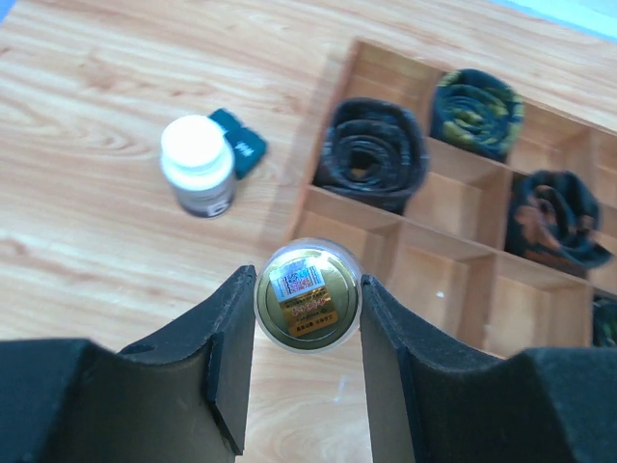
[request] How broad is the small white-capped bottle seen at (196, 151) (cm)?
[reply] 5.0 cm or so.
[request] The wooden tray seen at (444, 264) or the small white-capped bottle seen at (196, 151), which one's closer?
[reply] The small white-capped bottle, I think.
